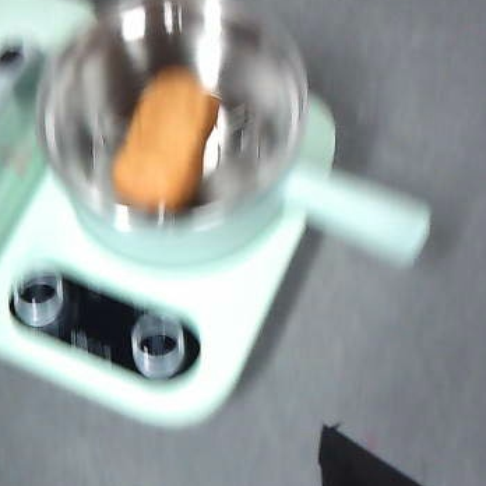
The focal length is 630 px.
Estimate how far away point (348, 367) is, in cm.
44.5
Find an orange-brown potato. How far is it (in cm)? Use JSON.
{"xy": [158, 166], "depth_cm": 35.5}
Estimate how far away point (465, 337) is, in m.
0.443
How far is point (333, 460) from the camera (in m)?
0.112
